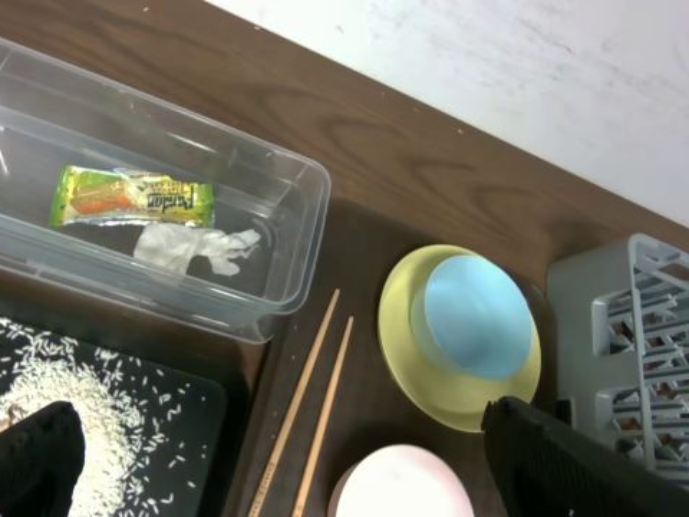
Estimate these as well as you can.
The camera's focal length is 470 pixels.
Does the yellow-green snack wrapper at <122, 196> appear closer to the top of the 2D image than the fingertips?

yes

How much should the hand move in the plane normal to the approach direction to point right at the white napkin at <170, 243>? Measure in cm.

9.2 centimetres left, 8.7 centimetres down

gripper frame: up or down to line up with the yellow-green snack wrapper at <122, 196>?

down

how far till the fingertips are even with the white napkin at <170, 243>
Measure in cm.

about 28.5 centimetres

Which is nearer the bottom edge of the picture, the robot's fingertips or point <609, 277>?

the robot's fingertips

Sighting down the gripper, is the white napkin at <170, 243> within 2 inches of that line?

no

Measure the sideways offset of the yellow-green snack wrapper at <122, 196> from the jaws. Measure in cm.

13.8 centimetres left

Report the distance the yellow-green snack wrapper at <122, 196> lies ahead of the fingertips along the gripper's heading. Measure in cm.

about 32.0 centimetres

